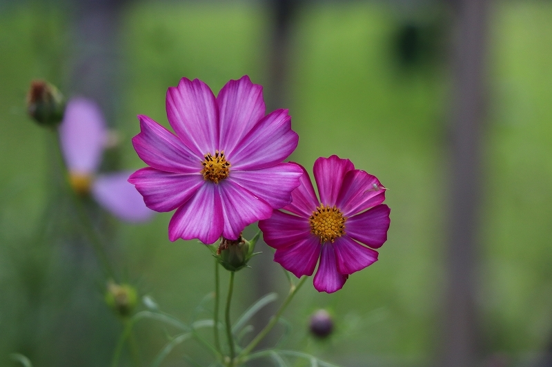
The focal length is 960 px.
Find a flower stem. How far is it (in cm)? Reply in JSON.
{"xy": [83, 216], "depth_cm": 52.8}
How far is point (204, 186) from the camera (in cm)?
38.4
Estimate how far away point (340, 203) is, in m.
0.384
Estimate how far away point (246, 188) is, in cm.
37.5
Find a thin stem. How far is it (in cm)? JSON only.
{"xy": [217, 306], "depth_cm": 37.3}
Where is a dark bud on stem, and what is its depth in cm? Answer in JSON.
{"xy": [235, 252], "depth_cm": 37.4}
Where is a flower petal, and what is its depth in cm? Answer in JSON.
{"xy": [239, 111], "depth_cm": 38.2}
